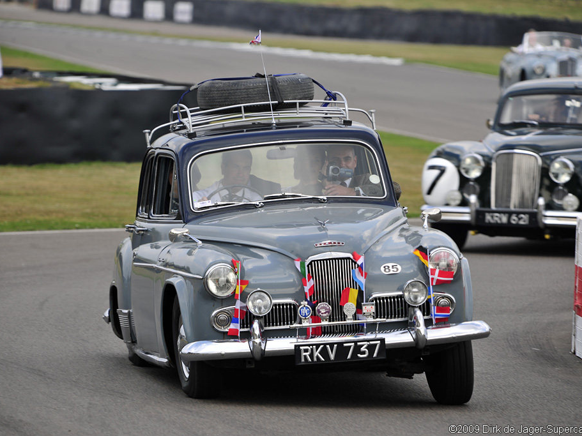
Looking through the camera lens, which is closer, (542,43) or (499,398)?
(499,398)

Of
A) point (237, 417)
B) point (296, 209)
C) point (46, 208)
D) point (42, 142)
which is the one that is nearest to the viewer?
point (237, 417)

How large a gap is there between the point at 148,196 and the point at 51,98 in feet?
72.7

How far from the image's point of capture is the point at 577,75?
5069 centimetres

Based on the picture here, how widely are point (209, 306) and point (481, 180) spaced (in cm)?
1283

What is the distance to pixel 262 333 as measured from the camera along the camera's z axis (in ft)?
37.0

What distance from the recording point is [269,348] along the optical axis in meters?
11.0

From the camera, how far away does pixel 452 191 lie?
79.4 ft

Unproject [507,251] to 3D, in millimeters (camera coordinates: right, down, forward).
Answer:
(2690, 413, 25168)

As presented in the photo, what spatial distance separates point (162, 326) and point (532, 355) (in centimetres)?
329

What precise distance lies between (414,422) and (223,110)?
17.7 ft

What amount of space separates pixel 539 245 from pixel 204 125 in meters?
11.9

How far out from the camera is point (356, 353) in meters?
11.2

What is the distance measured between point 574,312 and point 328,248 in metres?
3.52

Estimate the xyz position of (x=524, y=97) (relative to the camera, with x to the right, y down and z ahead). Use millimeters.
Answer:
(3038, -1569, 26326)

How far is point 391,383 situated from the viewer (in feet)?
43.4

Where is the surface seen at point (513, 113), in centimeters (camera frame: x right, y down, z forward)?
(289, -136, 2625)

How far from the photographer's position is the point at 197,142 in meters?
13.8

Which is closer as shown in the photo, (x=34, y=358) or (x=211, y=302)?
(x=211, y=302)

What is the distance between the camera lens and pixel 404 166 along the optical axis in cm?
4120

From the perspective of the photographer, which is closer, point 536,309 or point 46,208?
point 536,309

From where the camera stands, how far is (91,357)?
1514 centimetres

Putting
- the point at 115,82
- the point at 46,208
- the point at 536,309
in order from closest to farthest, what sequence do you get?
the point at 536,309
the point at 46,208
the point at 115,82
